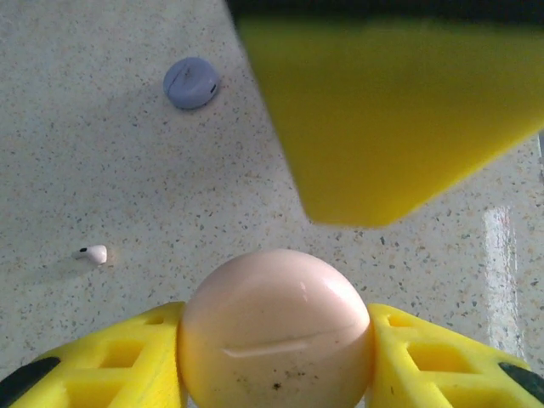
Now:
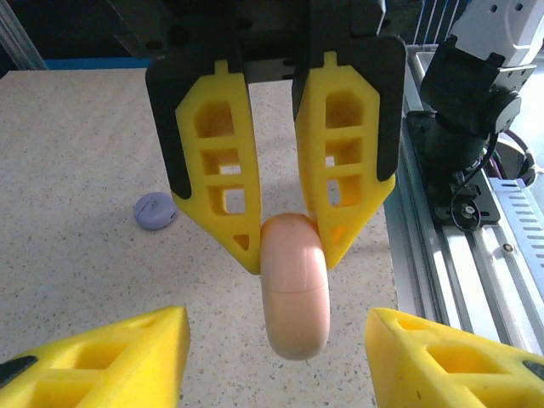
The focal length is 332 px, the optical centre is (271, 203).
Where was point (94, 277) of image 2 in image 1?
[125, 170]
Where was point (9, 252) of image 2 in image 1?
[33, 141]
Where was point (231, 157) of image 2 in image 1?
moved
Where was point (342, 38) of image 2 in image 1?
moved
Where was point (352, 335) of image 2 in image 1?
[470, 252]
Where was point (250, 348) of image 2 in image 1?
hidden
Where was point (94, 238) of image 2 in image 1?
[122, 123]
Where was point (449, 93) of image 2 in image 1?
moved
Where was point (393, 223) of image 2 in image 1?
hidden
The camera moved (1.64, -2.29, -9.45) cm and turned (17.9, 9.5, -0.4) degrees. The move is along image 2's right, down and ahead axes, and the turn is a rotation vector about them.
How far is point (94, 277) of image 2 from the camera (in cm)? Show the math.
Match in image 1: (125, 170)
Lens distortion: small
With the camera's turn undone = (125, 170) rotated by (-17.9, -9.5, 0.4) degrees = (49, 276)
Disparity in x = 49 − 94 = -45 px
Pixels from centre = 49 − 271 = -222 px
Depth = (focal length × move right − pixels from centre × move ahead) / disparity = (332 × 1.64 − (-222) × (-9.45)) / (-45) = (544.48 − 2097.9) / (-45) = -1553.42 / (-45) = 34.5 cm
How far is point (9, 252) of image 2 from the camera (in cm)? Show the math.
Match in image 1: (33, 141)
Lens distortion: small
With the camera's turn undone = (33, 141) rotated by (-17.9, -9.5, 0.4) degrees = (-59, 242)
Disparity in x = -59 − 9 = -68 px
Pixels from centre = -59 − 271 = -330 px
Depth = (focal length × move right − pixels from centre × move ahead) / disparity = (332 × 1.64 − (-330) × (-9.45)) / (-68) = (544.48 − 3118.5) / (-68) = -2574.02 / (-68) = 37.9 cm
